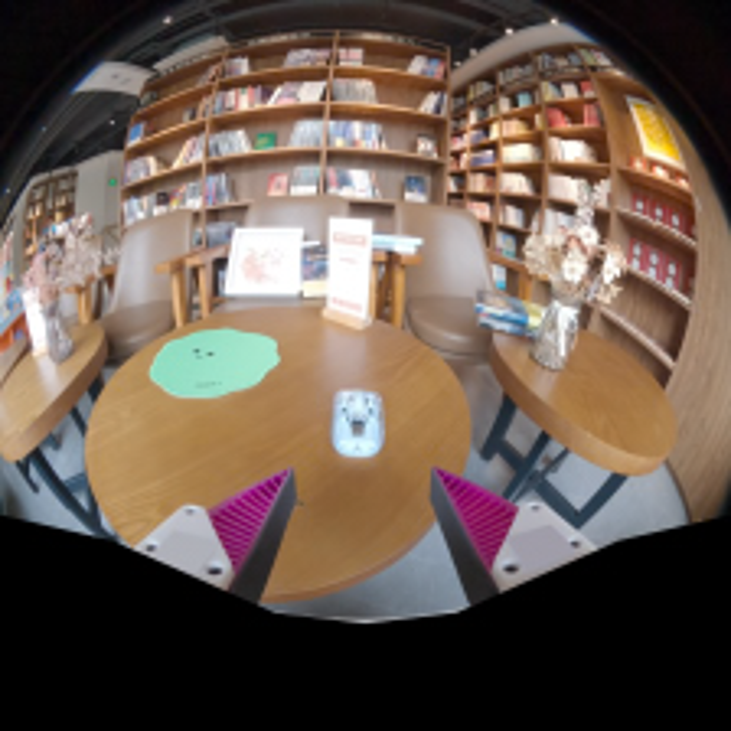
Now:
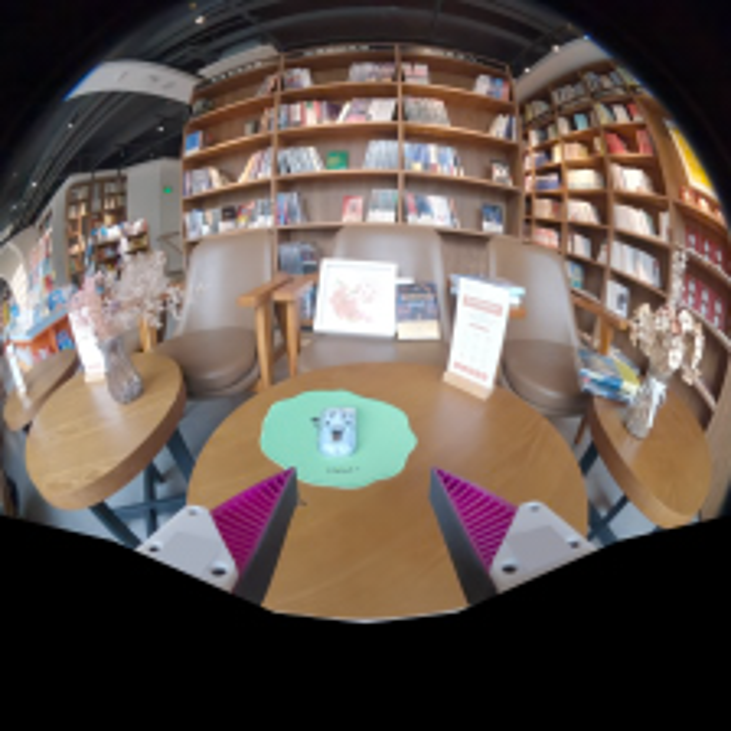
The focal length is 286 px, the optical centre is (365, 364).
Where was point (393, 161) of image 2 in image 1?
[318, 139]
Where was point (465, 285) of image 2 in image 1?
[334, 223]
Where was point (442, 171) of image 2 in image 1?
[365, 146]
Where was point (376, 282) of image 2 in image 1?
[284, 246]
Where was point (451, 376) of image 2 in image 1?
[330, 312]
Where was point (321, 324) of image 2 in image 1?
[232, 288]
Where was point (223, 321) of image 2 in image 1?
[149, 296]
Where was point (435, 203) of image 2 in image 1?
[357, 177]
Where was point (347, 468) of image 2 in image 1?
[211, 383]
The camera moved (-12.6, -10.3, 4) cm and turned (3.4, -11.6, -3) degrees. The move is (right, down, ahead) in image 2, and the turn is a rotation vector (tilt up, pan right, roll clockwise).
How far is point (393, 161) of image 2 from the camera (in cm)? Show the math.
In image 1: (318, 139)
Lens distortion: too large to triangulate
Depth ~ 156.3 cm
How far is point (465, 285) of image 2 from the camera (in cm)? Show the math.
In image 1: (334, 223)
Lens distortion: too large to triangulate
Depth ~ 49.9 cm
